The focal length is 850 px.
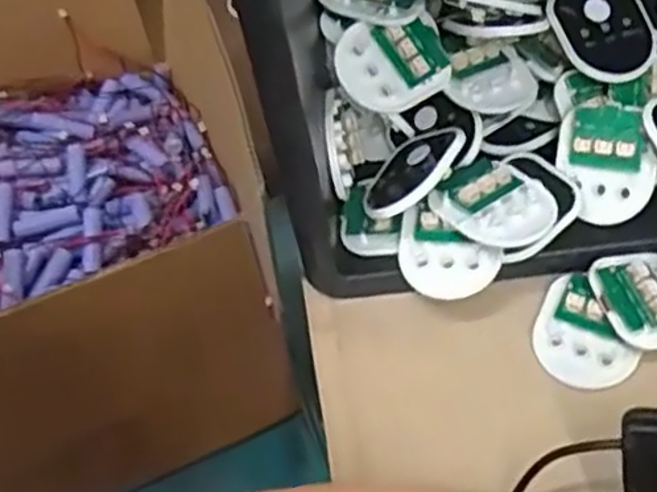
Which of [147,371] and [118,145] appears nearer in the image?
[147,371]

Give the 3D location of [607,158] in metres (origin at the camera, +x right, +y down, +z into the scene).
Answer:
(0.136, -0.042, 0.401)

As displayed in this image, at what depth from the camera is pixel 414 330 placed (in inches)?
16.06

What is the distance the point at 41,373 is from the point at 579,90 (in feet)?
1.11

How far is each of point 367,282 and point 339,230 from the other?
3.2 centimetres

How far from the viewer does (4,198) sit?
69.5 centimetres

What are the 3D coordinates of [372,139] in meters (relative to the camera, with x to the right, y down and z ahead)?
(0.025, -0.060, 0.473)

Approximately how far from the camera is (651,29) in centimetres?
41.6

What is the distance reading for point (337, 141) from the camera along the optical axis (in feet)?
1.37

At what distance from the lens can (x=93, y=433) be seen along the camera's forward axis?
54.9 centimetres

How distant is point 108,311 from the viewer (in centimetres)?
50.5

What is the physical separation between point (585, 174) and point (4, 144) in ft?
1.67

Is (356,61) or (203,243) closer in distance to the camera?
(356,61)

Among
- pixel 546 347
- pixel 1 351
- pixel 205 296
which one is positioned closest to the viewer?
pixel 546 347

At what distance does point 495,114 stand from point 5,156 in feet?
1.49

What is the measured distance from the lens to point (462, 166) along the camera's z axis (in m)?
0.41

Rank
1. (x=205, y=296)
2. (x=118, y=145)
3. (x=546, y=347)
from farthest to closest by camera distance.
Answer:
(x=118, y=145), (x=205, y=296), (x=546, y=347)

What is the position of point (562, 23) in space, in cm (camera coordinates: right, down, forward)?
(12.1, -11.5, 42.1)

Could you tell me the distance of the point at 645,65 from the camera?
1.342ft

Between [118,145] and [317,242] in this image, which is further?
[118,145]

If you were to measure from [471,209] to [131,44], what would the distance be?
48.9 centimetres

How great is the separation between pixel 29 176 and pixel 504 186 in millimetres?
441

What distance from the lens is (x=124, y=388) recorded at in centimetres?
54.6
